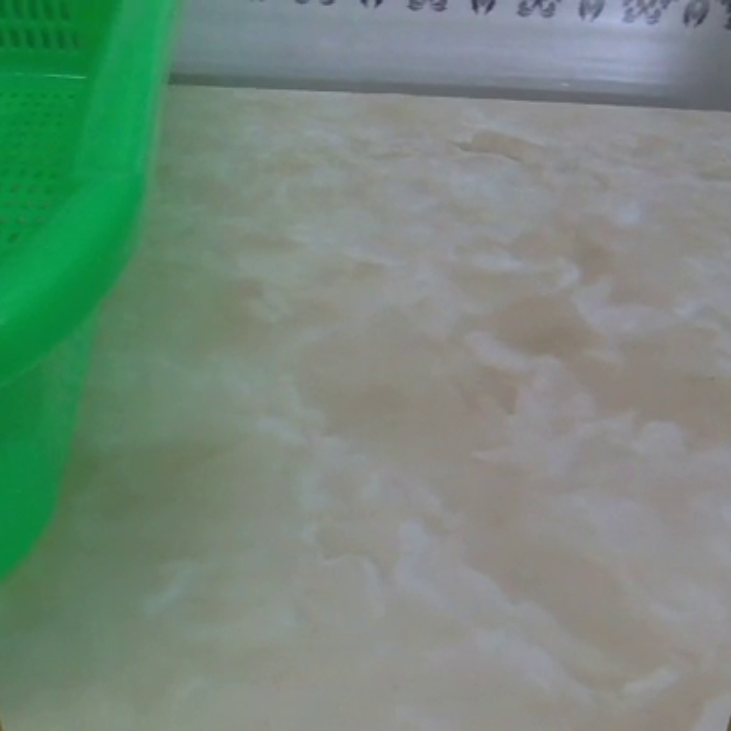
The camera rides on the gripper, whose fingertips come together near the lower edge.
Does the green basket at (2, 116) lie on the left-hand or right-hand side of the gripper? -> left
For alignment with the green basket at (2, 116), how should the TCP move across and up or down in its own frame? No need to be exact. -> left 0.17 meters; up 0.06 meters
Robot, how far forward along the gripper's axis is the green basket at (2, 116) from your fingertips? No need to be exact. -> 0.30 meters
